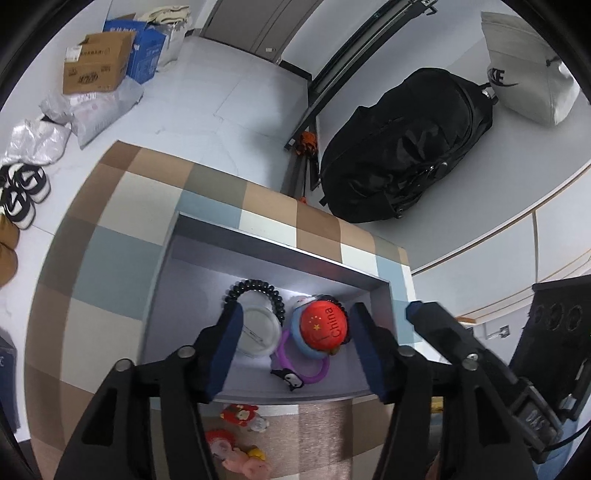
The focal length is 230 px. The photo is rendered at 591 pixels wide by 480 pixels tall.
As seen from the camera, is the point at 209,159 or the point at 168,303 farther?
the point at 209,159

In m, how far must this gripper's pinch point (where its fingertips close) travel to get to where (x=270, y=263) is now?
0.048

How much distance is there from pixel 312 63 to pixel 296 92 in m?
0.603

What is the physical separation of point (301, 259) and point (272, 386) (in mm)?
102

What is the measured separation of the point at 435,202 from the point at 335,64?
5.915 feet

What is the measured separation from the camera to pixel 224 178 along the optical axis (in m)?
0.225

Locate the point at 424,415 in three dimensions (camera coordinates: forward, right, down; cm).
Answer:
(4.4, 3.6, 4.6)

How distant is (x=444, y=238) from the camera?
390 millimetres

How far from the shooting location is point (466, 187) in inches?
13.93

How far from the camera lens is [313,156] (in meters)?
1.022

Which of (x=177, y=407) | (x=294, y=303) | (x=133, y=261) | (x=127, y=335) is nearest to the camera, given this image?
(x=177, y=407)

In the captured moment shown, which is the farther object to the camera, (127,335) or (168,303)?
(168,303)

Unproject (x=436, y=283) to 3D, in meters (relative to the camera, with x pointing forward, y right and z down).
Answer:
(0.520, 0.378, 0.085)

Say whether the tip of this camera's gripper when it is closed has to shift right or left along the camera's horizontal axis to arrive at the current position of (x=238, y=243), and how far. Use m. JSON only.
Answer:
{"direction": "left", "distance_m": 0.036}

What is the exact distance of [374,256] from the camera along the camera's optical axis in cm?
30.5

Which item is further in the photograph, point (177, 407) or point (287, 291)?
point (287, 291)

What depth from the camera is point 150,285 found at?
0.144 metres

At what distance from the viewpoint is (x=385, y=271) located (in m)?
0.303

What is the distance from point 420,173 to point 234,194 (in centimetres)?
35.3

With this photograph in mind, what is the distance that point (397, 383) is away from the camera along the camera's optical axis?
0.063m

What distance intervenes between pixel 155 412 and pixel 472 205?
539mm

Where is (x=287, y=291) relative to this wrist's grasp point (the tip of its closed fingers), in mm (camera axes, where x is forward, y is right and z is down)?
(74, -6, 1)

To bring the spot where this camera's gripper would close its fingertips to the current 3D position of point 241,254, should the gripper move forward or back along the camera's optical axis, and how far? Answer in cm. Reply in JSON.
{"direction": "forward", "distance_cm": 2.7}

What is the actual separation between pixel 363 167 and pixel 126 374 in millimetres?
487

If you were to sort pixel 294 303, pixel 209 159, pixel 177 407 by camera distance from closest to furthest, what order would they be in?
1. pixel 177 407
2. pixel 294 303
3. pixel 209 159

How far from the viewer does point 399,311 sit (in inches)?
11.16

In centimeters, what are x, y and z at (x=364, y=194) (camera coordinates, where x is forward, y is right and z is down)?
(46.3, 14.9, -12.4)
